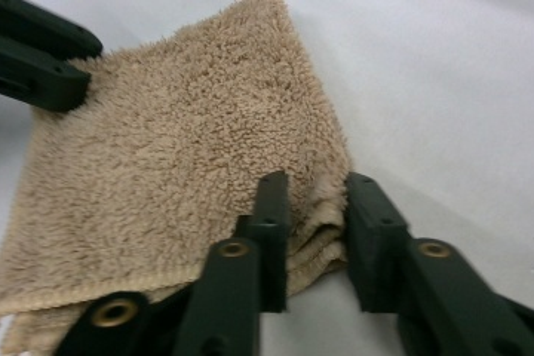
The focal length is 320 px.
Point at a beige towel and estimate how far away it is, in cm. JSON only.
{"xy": [205, 113], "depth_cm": 12.3}
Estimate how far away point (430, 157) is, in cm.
11.7
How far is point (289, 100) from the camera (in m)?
0.114
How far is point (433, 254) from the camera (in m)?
0.064
